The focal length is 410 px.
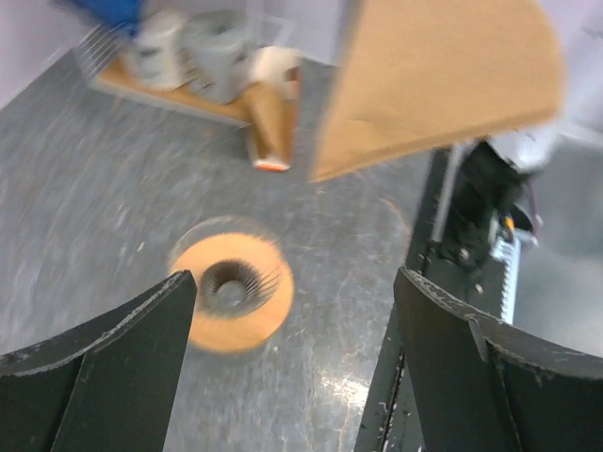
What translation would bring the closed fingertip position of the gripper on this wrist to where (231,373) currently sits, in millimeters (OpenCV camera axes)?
(-82, 159, 339)

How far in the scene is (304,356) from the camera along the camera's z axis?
507mm

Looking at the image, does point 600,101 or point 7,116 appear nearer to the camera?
point 7,116

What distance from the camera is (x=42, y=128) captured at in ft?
2.160

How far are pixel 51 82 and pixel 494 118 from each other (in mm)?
797

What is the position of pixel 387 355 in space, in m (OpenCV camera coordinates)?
(0.110, 0.166, 0.520)

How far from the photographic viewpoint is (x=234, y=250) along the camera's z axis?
41.1cm

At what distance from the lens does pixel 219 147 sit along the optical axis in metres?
0.672

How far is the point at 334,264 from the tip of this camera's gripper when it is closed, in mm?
434

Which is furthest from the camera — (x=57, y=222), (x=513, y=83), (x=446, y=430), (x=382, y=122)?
(x=57, y=222)

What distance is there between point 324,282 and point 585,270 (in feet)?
1.301

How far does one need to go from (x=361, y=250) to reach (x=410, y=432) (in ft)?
0.799

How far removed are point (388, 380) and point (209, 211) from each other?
1.117 ft

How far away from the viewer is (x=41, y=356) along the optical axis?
0.073 metres

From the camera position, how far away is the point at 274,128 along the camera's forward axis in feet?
2.085

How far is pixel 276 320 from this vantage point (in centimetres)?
37.7

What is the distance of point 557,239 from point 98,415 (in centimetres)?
70.8

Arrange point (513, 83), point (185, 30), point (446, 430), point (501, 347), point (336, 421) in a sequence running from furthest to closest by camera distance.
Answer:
point (185, 30) > point (336, 421) > point (513, 83) > point (446, 430) > point (501, 347)

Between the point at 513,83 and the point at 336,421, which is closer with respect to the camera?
the point at 513,83

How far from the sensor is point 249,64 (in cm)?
68.0

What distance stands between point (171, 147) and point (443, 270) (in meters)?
0.466

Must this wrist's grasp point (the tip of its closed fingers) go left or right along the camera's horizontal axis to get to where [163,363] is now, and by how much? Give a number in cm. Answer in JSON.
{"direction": "left", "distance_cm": 3.6}

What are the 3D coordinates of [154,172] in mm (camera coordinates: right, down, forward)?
(-230, -83, 633)

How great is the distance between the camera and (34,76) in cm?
71.8

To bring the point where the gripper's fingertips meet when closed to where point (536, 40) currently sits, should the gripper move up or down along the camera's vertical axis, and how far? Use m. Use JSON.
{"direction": "up", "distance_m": 0.081}

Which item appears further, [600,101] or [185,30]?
[600,101]

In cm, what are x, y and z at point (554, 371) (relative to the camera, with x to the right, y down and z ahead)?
(3.8, 2.2, 6.1)
